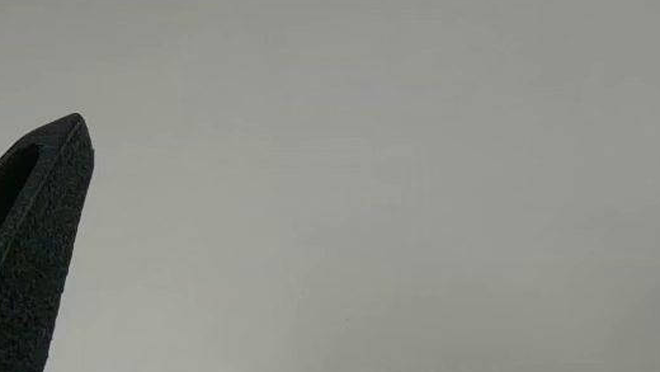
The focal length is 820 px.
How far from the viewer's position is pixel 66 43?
397 millimetres

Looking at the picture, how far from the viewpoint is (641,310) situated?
24.8 centimetres

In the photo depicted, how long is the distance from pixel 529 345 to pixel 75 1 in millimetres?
301

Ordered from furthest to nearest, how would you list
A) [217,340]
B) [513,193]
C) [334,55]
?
[334,55]
[513,193]
[217,340]

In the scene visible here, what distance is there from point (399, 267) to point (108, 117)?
0.497 ft

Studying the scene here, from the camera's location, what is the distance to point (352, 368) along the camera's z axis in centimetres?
24.5

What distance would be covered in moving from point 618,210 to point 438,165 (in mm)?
66

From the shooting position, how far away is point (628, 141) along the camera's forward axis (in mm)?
303

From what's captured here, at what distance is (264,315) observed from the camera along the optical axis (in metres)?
0.26

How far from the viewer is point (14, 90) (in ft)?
1.22

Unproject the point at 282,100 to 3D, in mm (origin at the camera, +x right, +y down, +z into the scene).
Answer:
(-20, -36, 345)

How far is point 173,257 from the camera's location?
287 mm

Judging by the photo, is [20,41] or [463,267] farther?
[20,41]

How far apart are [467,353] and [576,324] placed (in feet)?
0.11

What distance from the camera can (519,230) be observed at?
277mm

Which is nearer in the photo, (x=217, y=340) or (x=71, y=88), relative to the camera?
(x=217, y=340)

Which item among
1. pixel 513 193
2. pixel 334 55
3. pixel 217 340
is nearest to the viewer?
pixel 217 340

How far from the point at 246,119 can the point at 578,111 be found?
0.13 metres

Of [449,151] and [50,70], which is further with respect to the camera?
[50,70]

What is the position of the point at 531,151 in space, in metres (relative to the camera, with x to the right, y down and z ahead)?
(0.076, -0.013, 0.304)

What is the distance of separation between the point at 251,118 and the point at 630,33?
16.8 centimetres

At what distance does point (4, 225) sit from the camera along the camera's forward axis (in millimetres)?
97

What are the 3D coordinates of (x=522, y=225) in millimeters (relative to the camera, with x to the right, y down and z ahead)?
(66, 13, 279)
